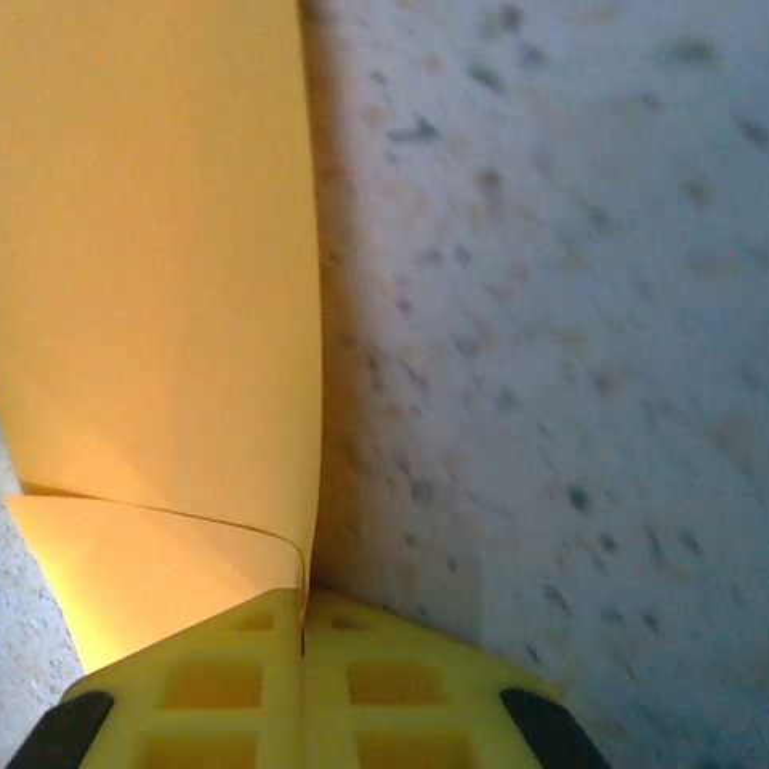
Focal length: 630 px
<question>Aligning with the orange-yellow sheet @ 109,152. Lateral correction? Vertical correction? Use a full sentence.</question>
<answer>For a straight-on approach to the orange-yellow sheet @ 109,152, shift the end effector 1.1 inches to the left and 2.5 inches up.</answer>
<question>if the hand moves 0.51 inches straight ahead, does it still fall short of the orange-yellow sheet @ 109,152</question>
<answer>Yes</answer>
